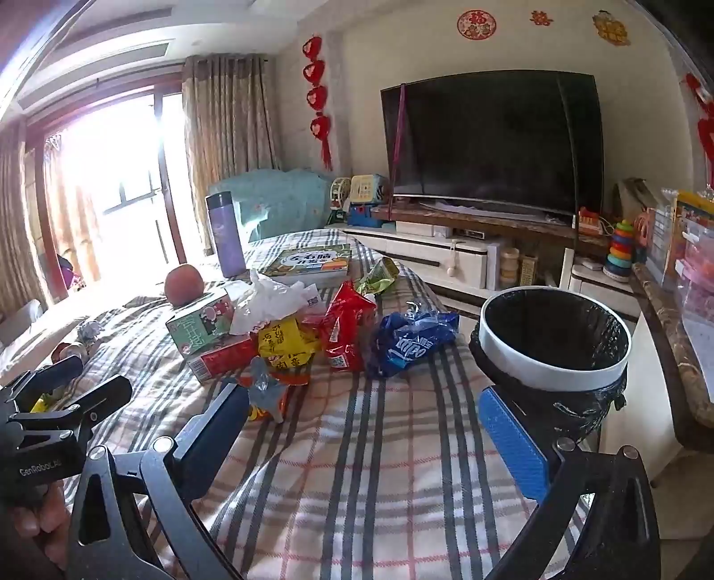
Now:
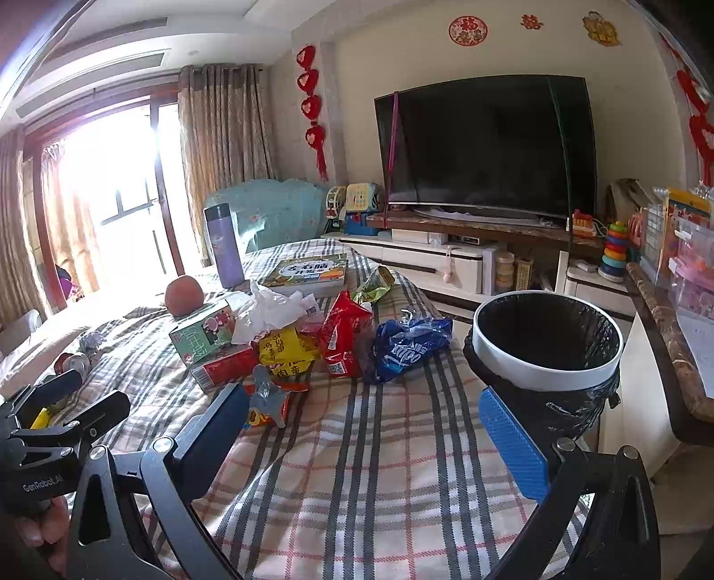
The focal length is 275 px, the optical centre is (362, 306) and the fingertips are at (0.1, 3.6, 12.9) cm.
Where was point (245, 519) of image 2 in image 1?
[240, 518]
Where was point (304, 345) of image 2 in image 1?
[305, 337]
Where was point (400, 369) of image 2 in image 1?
[404, 364]
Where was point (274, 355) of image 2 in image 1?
[273, 346]
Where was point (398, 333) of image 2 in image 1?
[403, 326]
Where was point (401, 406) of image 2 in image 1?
[405, 402]
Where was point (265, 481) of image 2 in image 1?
[261, 478]
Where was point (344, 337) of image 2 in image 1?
[347, 329]
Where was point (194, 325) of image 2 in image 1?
[192, 315]
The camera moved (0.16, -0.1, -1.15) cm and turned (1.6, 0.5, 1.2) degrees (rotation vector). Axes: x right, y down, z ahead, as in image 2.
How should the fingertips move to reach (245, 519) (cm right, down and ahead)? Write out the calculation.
Same point in image 1: (240, 518)
Lens distortion: too large to triangulate
Estimated depth: about 14.0 cm
Right of the camera: about -8.4 cm
Down from the camera: about 15.4 cm
Offset = (right, down, depth) - fingertips = (-8.4, 15.4, 14.0) - (0.1, 3.6, 12.9) = (-8.5, 11.8, 1.1) cm
Would closing now pinch that exact spot? no
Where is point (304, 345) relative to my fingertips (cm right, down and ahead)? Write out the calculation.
Same point in image 1: (305, 337)
Lens distortion: small
Without the rotation = (305, 337) rotated by (-1.6, -0.5, -1.2) degrees = (303, 346)
Parallax in x = 303 - 304 = -1 px, too small to triangulate
Estimated depth: about 28.8 cm
Right of the camera: about -6.2 cm
Down from the camera: about 4.3 cm
Offset = (right, down, depth) - fingertips = (-6.2, 4.3, 28.8) - (0.1, 3.6, 12.9) = (-6.3, 0.7, 15.9) cm
Would closing now pinch that exact spot? no
